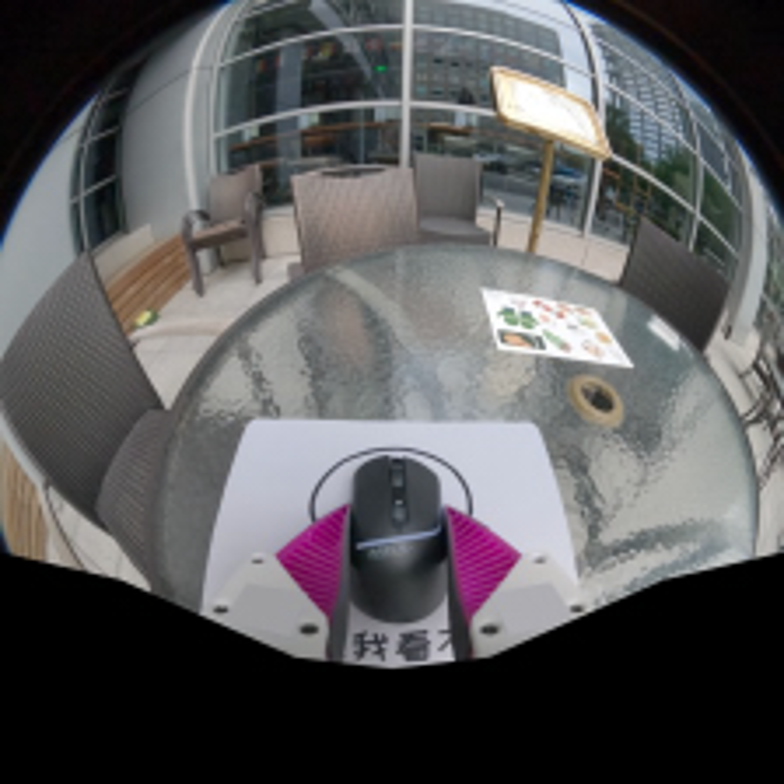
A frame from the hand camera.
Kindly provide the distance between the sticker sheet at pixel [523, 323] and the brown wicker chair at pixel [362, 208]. 945 mm
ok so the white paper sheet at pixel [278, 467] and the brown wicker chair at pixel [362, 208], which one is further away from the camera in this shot the brown wicker chair
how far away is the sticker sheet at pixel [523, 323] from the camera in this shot 379 mm
